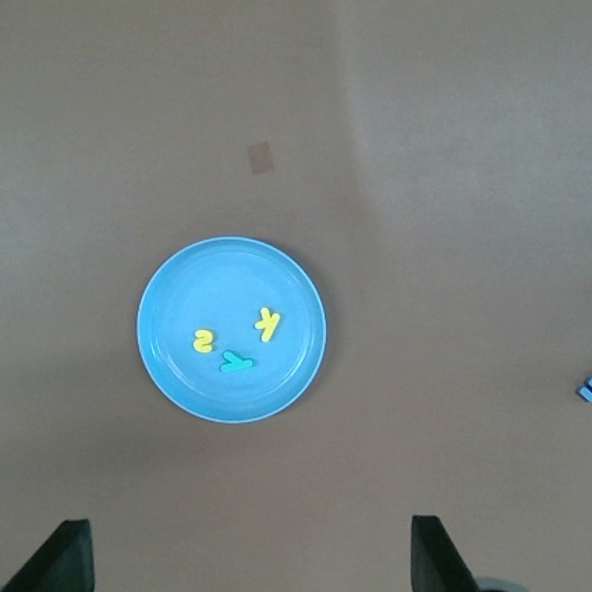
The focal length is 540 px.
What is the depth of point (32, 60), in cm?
54.7
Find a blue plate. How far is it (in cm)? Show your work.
Pixel: (230, 360)
Edge pixels: (165, 263), (298, 396)
Apparent span = √((298 - 165)² + (396 - 263)²) = 188 px
Physical span ≈ 19.7 cm
Distance = focal length × physical span / apparent span = 540 × 19.7 / 188 = 56.6 cm
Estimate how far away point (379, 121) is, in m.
0.553
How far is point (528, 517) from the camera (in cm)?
61.6
